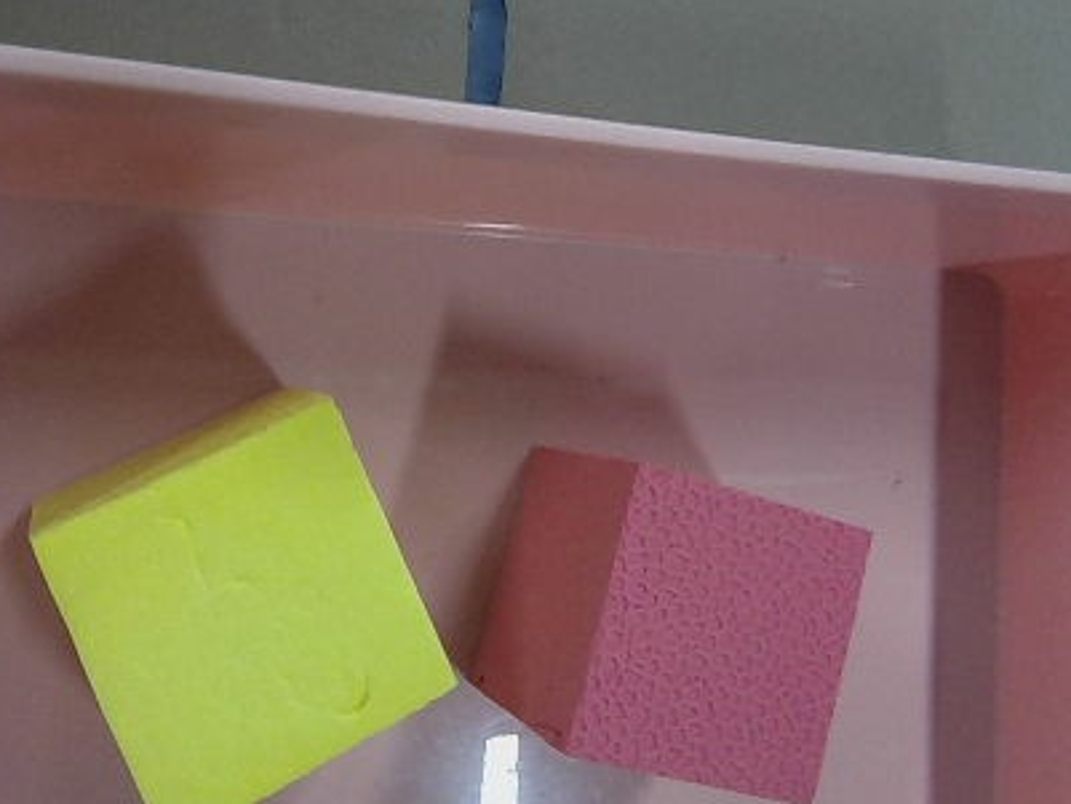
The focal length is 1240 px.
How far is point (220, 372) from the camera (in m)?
0.291
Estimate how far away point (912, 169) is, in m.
0.245
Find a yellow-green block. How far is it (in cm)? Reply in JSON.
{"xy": [236, 591], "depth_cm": 23.2}
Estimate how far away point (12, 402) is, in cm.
27.5
